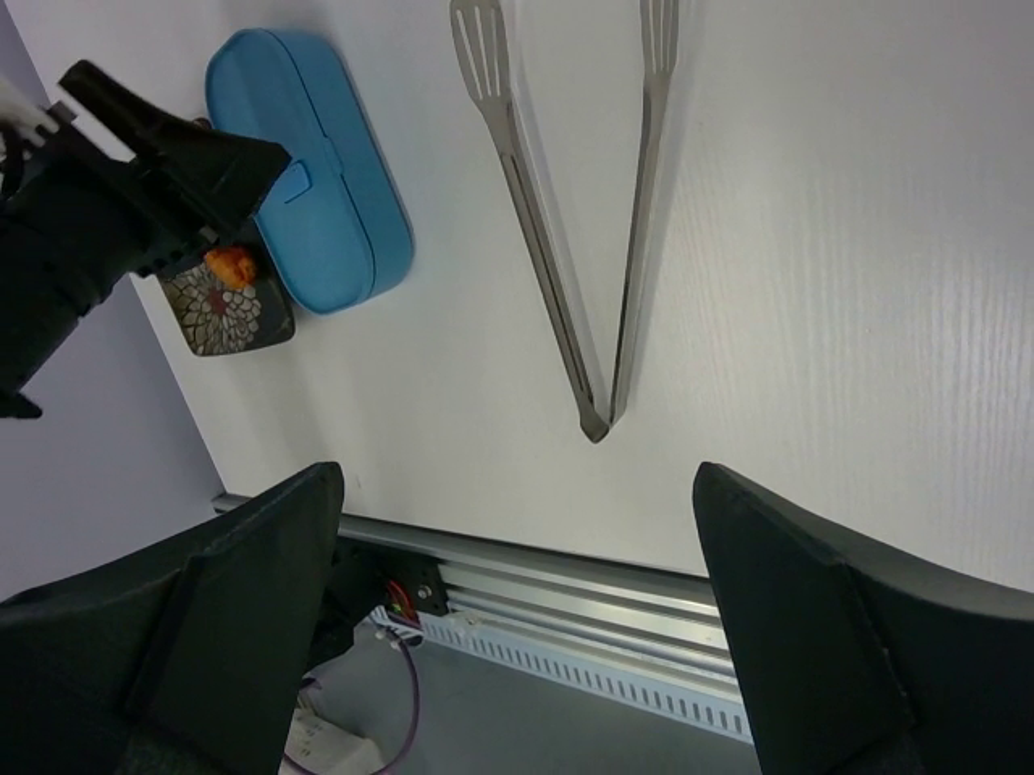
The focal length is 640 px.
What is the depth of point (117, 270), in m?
0.318
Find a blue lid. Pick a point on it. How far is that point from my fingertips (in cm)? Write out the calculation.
Where the fingertips would meet: pixel (515, 477), depth ≈ 14.9 cm
Blue lid: pixel (256, 92), depth ≈ 41.5 cm
Ahead = object depth - fingertip depth = 41.5 - 14.9 = 26.6 cm
Right of the fingertips ≈ -17.5 cm
Down from the fingertips ≈ -21.9 cm
Distance = √(ahead² + right² + down²) = √(26.6² + (-17.5)² + (-21.9)²) = 38.6 cm
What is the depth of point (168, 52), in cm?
52.0
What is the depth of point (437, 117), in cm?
40.4
